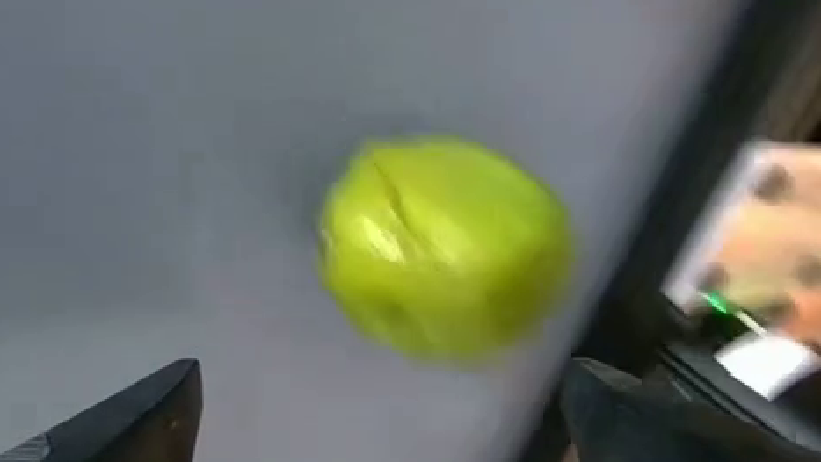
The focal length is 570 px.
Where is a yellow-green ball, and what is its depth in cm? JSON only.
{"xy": [443, 245], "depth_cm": 11.4}
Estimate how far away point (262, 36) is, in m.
0.116
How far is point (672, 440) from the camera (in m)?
0.077
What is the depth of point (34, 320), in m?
0.130
